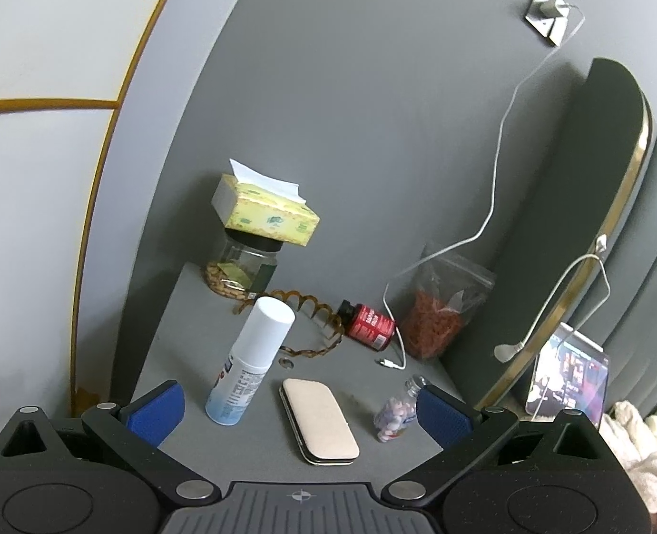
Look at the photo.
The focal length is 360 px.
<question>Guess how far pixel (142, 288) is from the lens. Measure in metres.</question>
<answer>0.555</answer>
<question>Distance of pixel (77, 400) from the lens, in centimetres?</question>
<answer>45.6</answer>
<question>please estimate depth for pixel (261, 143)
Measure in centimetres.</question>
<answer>50.4</answer>
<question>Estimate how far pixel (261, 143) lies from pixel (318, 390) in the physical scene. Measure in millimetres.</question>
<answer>348</answer>
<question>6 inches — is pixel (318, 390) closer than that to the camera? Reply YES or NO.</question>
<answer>NO.</answer>
